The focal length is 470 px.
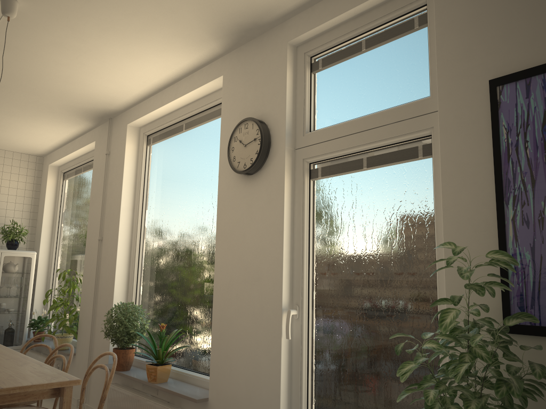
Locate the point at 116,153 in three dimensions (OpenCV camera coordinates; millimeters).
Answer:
(-1545, -468, 4667)

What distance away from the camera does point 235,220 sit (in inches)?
122

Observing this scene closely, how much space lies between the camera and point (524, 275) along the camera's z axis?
173 centimetres

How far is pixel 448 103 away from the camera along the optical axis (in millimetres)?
2070

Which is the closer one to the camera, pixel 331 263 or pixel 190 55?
pixel 331 263

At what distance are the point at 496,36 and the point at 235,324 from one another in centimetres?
210

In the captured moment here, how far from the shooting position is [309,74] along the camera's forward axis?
9.55 feet

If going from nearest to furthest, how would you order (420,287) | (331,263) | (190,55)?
(420,287)
(331,263)
(190,55)

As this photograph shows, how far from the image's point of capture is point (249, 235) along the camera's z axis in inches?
117

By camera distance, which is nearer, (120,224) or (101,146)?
(120,224)

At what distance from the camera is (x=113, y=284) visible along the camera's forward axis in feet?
14.2

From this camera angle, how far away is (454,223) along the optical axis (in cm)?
198

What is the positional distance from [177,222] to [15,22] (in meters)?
1.84

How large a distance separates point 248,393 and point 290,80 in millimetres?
1905

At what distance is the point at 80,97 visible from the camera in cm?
431

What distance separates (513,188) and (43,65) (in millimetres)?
3448

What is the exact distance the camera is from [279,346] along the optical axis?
104 inches

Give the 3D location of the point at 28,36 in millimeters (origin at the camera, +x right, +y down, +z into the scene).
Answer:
(-1678, -1131, 3245)

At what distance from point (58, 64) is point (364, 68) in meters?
2.43

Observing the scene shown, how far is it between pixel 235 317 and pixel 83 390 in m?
1.02

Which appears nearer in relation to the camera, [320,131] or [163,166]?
[320,131]

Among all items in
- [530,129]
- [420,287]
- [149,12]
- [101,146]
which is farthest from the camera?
[101,146]

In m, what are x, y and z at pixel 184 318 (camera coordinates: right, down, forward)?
(-0.69, 0.92, 3.69)
